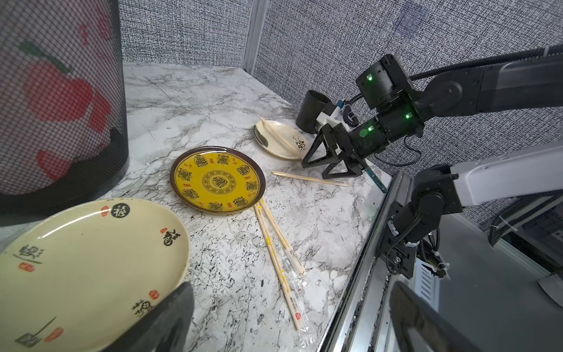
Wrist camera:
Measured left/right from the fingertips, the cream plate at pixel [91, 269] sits 19.4 cm left.
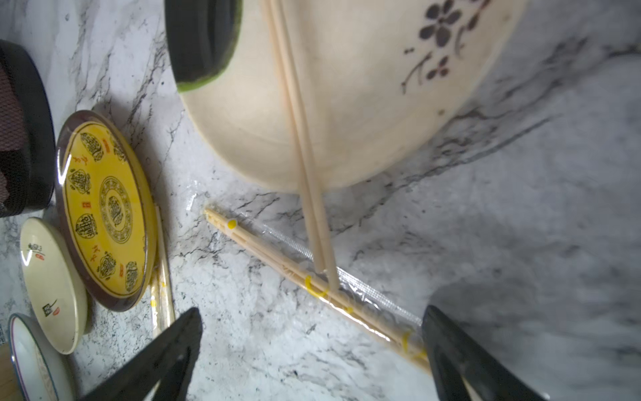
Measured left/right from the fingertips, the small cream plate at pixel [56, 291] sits 33.2 cm left.
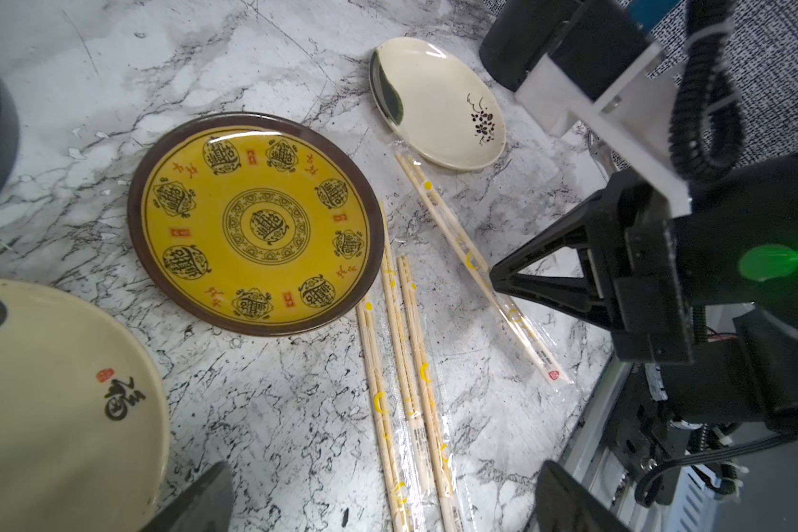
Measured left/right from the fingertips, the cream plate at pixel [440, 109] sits 6.1 cm right.
